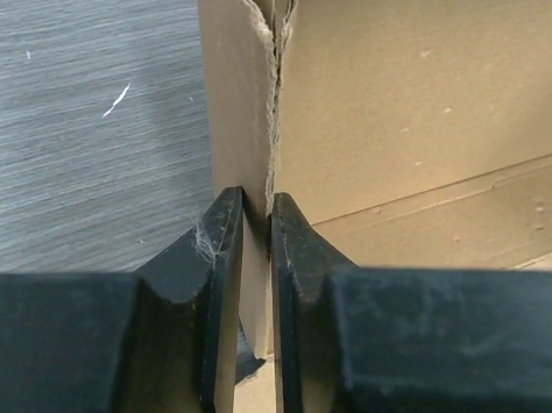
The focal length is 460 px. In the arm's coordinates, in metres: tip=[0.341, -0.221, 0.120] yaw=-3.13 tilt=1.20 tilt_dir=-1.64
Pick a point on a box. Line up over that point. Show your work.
Box: pixel (416, 33)
Spot straight below the gripper: (251, 197)
Gap right in the picture ≈ 0.068 m
Gap up in the picture ≈ 0.073 m
Picture right, in the arm's axes = (cos(yaw), sin(yaw)) = (cos(-3.13), sin(-3.13)) = (-1.000, -0.012)
Picture up, in the arm's axes = (-sin(yaw), cos(yaw)) = (0.012, -1.000)
Move = gap right × picture right + gap up × picture up = 0.068 × (-1.000, -0.012) + 0.073 × (0.012, -1.000) = (-0.067, -0.074) m
New position = tip + move = (0.341, -0.221) + (-0.067, -0.074) = (0.274, -0.295) m
Length of the move = √((-0.067)² + (-0.074)²) = 0.100 m
Lined up already (within 0.02 m)? 0.100 ≥ 0.02, so no
